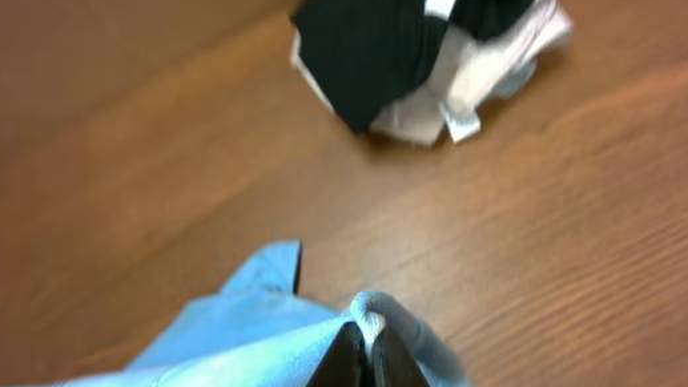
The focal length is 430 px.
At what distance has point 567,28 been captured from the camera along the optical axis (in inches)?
18.46

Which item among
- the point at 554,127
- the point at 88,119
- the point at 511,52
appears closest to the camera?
the point at 511,52

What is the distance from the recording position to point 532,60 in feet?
1.650

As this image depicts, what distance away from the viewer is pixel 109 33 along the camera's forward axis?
0.603 meters

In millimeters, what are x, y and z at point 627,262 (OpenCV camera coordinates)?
(301, 73, 439)

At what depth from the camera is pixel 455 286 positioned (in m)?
0.477

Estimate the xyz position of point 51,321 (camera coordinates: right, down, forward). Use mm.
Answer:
(-386, 169, 590)

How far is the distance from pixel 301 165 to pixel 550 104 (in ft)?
1.067

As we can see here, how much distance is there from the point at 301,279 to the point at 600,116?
0.410 meters

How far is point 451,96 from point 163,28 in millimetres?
429

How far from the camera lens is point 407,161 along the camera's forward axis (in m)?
0.542

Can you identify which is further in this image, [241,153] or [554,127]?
[241,153]

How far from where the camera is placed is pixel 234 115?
63.2 centimetres

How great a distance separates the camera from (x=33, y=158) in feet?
2.294

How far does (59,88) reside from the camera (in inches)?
25.50

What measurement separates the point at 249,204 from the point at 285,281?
0.119m

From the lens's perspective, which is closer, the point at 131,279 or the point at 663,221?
the point at 663,221

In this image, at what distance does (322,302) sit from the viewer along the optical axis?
1.669ft

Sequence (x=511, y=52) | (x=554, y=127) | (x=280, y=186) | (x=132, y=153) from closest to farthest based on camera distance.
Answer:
(x=511, y=52) < (x=554, y=127) < (x=280, y=186) < (x=132, y=153)

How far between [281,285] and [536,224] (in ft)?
1.002

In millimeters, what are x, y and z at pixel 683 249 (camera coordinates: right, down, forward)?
(356, 59, 430)

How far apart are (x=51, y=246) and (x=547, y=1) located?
2.373 ft

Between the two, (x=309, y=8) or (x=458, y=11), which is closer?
(x=458, y=11)
